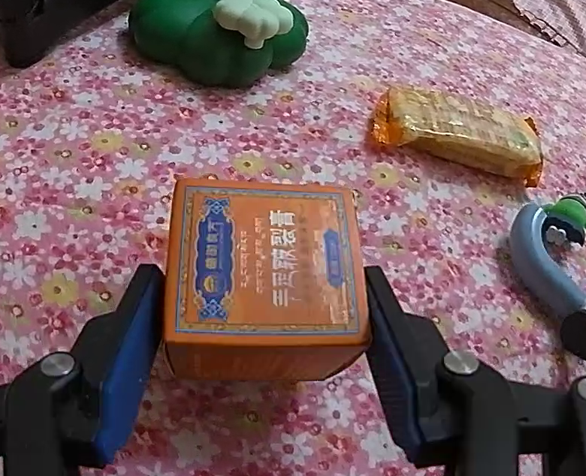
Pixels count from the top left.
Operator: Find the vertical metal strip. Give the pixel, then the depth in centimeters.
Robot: Not in frame.
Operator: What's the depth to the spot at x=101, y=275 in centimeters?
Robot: 14.9 cm.
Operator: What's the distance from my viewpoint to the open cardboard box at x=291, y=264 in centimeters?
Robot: Not in frame.
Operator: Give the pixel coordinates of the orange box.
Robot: x=264, y=269
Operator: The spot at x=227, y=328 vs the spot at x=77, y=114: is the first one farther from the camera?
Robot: No.
